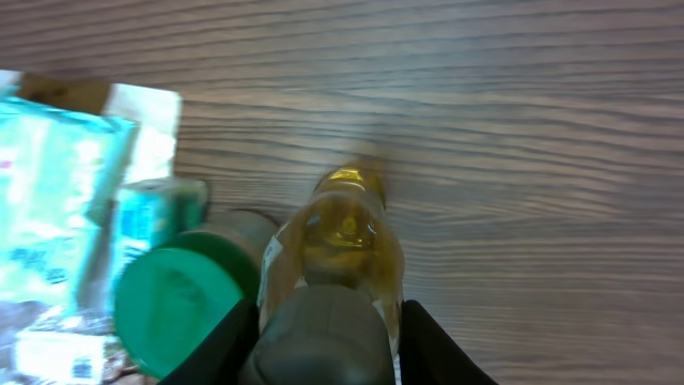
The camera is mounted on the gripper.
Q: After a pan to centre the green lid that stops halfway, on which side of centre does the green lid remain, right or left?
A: left
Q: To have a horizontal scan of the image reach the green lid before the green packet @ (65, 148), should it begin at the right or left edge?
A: right
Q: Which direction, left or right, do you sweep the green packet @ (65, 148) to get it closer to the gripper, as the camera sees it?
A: right
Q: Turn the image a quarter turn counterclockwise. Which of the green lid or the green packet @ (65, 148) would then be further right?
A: the green lid
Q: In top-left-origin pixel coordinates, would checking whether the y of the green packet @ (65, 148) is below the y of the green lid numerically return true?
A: yes
